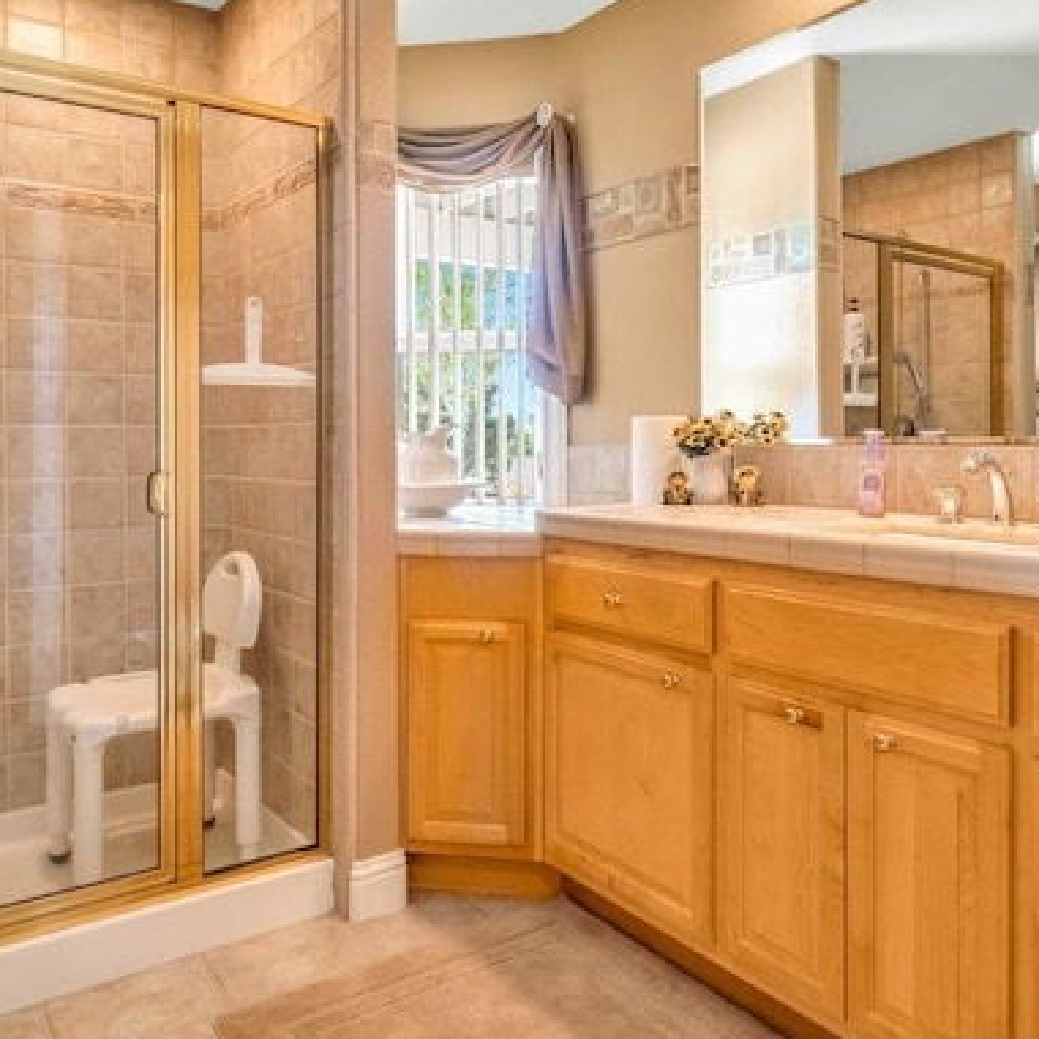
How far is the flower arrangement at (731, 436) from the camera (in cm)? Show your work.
Opposite edges: (673, 440), (788, 421)
Physical span ≈ 29.8 cm
Span in the image = √((788 - 673)² + (440 - 421)²) = 117 px
Focal length ≈ 920 px
Depth = focal length × physical span / span in the image = 920 × 29.8 / 117 = 234.3 cm
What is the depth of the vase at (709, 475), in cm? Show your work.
Opposite edges: (716, 451), (716, 504)
Physical span ≈ 13.7 cm
Span in the image = 504 - 451 = 53 px
Depth = focal length × physical span / span in the image = 920 × 13.7 / 53 = 237.8 cm
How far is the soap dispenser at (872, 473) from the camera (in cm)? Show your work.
Opposite edges: (872, 428), (870, 517)
Physical span ≈ 20.0 cm
Span in the image = √((872 - 870)² + (517 - 428)²) = 89 px
Depth = focal length × physical span / span in the image = 920 × 20.0 / 89 = 206.7 cm
